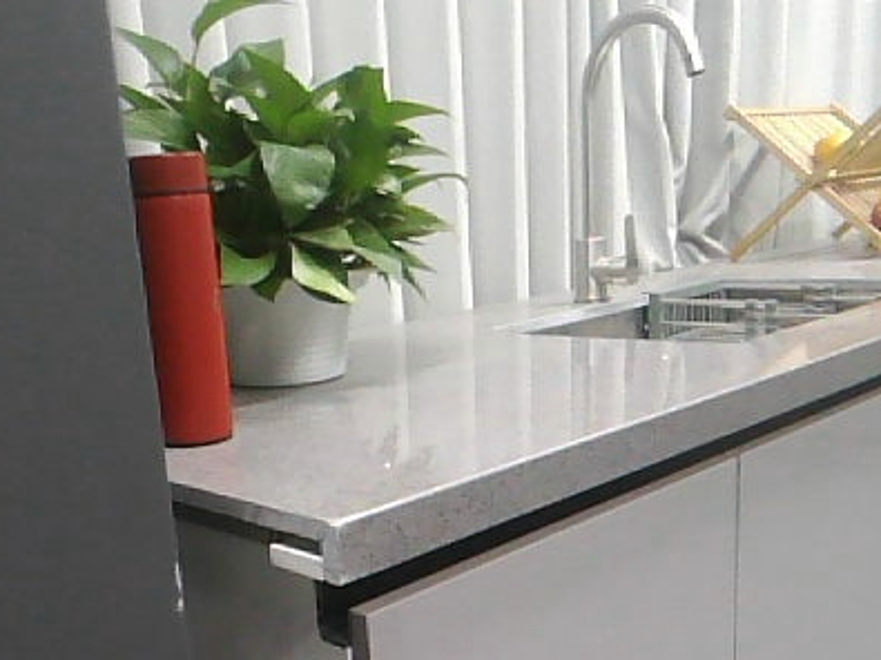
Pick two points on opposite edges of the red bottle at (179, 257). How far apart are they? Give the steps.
Real size ≈ 23.8 cm
Edges: (168, 155), (201, 445)
Size in pixels = √((201 − 168)² + (445 − 155)²) = 292 px
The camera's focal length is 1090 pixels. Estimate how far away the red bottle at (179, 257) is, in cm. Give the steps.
Distance = focal length × real size ÷ size in pixels = 1090 × 23.8 ÷ 292 = 88.8 cm
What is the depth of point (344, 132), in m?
1.109
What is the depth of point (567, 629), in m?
0.882
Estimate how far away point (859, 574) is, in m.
1.272
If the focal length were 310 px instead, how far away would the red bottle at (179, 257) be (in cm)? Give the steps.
Distance = focal length × real size ÷ size in pixels = 310 × 23.8 ÷ 292 = 25.3 cm
